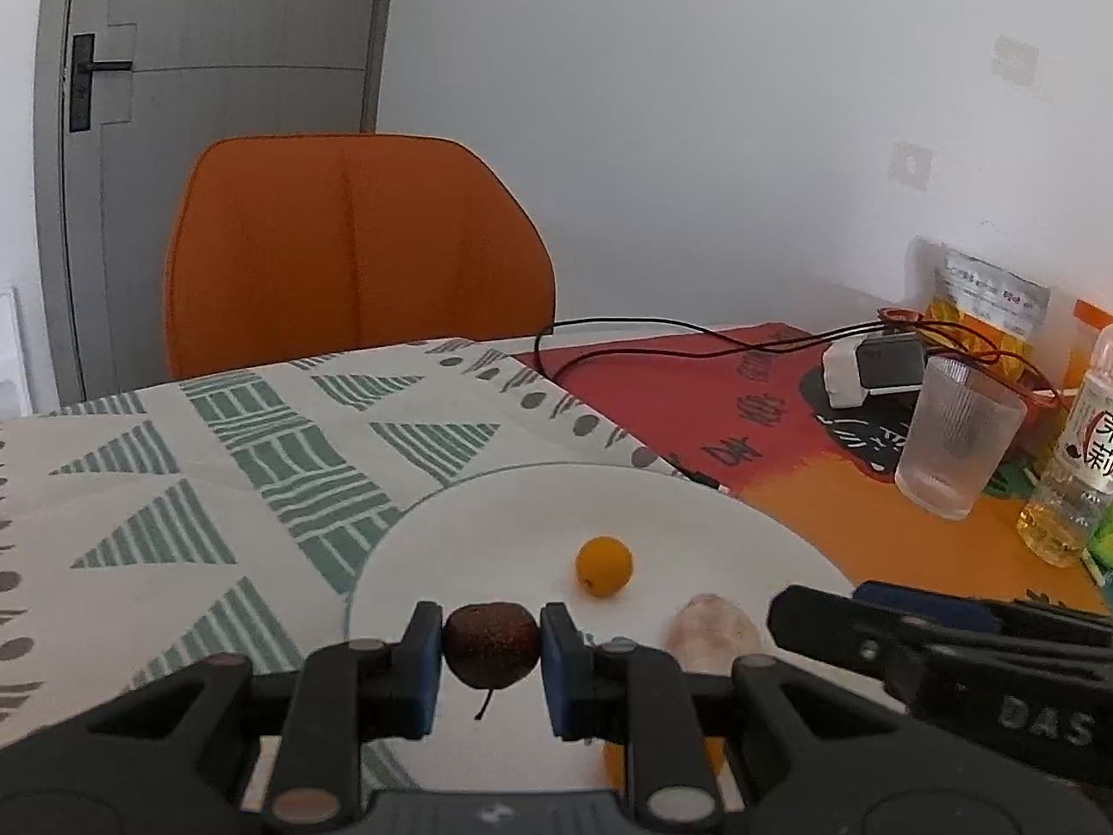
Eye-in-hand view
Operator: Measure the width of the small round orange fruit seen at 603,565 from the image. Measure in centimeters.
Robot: 2.5 cm or so.
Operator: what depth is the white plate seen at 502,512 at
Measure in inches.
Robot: Looks like 10.8 in.
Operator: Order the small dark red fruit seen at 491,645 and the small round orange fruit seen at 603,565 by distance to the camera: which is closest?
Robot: Looks like the small dark red fruit.
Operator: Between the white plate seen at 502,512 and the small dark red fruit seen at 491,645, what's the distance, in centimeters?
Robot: Somewhere around 14.5 cm.
